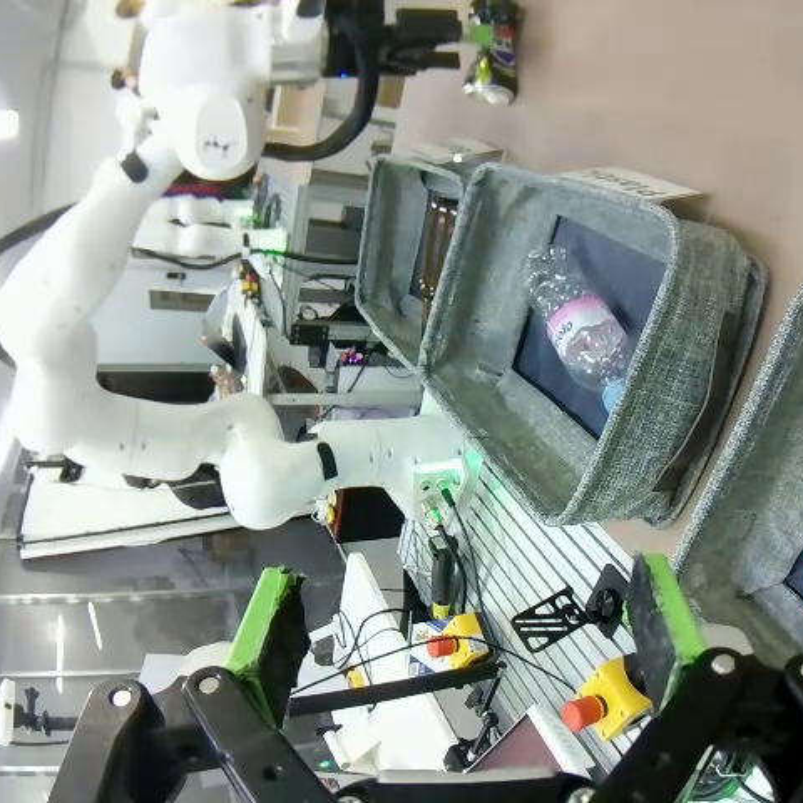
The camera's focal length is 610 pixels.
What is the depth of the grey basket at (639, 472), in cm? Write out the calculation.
Physical size ≈ 22.5 cm
Opposite edges: (537, 516), (628, 196)
Size in the image = sqrt((628 - 537)^2 + (516 - 196)^2) = 333 px
Distance = focal length * physical size / size in the image = 610 * 22.5 / 333 = 41.2 cm
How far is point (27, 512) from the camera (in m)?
2.887
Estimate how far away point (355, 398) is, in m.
2.384
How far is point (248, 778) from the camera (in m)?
0.080
